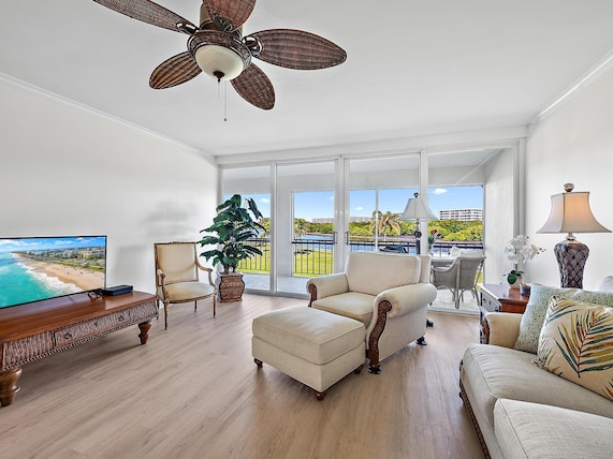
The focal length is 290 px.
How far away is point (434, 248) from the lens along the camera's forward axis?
13.3ft

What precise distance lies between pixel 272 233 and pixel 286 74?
2809 millimetres

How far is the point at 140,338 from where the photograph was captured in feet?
8.97

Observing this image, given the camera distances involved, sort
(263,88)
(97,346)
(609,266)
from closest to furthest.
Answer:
1. (263,88)
2. (609,266)
3. (97,346)

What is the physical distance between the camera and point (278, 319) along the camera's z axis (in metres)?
2.17

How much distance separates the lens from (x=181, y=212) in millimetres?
4335

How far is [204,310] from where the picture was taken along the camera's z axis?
3.83 m

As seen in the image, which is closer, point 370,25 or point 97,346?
point 370,25

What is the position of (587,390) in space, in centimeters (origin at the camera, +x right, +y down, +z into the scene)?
(118, 68, 125)

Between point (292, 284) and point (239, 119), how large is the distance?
3.03 meters

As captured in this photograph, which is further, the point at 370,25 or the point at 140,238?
the point at 140,238

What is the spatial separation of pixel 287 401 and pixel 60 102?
11.3ft

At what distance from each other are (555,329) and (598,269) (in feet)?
4.58

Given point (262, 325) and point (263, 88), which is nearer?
point (263, 88)

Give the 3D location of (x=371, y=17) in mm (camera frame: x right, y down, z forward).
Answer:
(389, -1273, 1732)

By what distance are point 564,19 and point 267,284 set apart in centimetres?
475

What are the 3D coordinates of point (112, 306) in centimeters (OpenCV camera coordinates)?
(-173, 68, 248)

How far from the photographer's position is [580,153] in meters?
2.51

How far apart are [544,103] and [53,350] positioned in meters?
4.79

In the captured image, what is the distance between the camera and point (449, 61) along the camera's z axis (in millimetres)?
2200

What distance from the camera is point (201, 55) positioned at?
1317 mm

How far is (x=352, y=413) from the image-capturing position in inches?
69.6

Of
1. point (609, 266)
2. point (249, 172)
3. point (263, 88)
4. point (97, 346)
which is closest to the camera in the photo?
point (263, 88)
